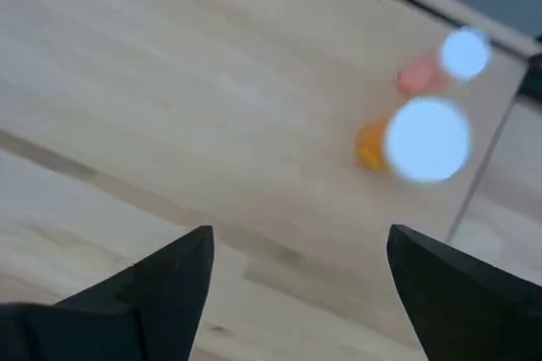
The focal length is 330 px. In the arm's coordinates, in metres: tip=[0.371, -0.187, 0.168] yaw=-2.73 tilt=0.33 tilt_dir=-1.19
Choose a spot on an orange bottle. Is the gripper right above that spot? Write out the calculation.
Orange bottle: at (419, 142)
Spot straight below the gripper: (277, 202)
Error right in the picture ~ 0.075 m
Error up in the picture ~ 0.039 m
Picture right, in the arm's axes = (cos(yaw), sin(yaw)) = (cos(-2.73), sin(-2.73)) = (-0.916, -0.400)
Picture up, in the arm's axes = (-sin(yaw), cos(yaw)) = (0.400, -0.916)
Move = error right * picture right + error up * picture up = 0.075 * (-0.916, -0.400) + 0.039 * (0.400, -0.916) = (-0.053, -0.066) m
New position = tip + move = (0.371, -0.187) + (-0.053, -0.066) = (0.318, -0.253) m
Distance to move = sqrt((-0.053)**2 + (-0.066)**2) = 0.085 m
Lined up (within 0.02 m)? 0.085 >= 0.02, so no
